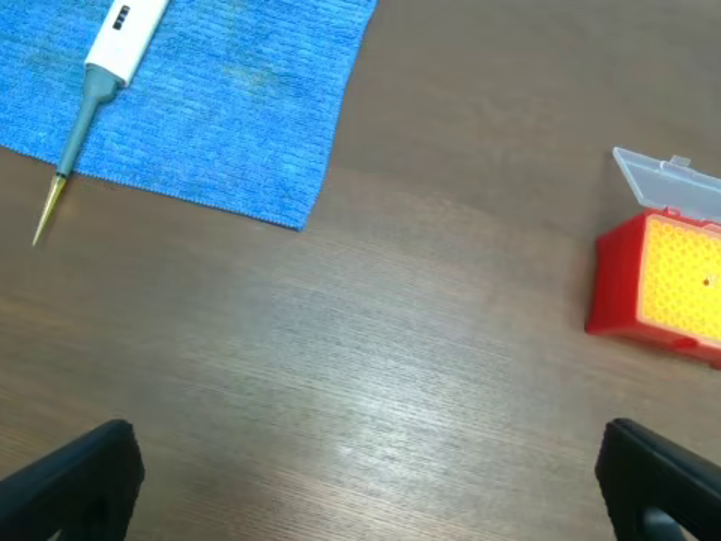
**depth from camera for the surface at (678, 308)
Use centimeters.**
32.3 centimeters

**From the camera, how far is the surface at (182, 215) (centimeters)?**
34.7 centimeters

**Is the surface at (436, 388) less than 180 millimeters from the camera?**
no

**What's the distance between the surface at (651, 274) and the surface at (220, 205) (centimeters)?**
30.1 centimeters

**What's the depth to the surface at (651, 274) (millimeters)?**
324 millimeters

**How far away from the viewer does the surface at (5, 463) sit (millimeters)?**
296 millimeters

